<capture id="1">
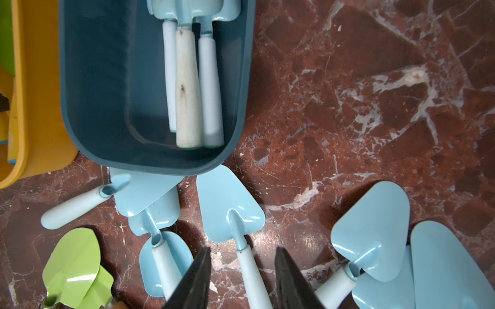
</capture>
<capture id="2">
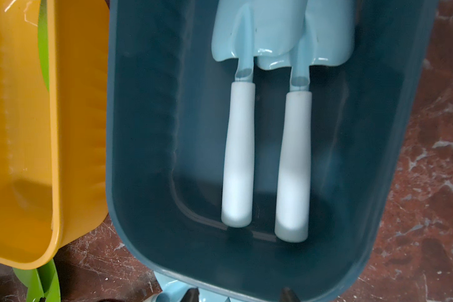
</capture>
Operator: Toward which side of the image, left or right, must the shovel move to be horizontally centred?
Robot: left
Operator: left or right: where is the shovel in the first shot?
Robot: right
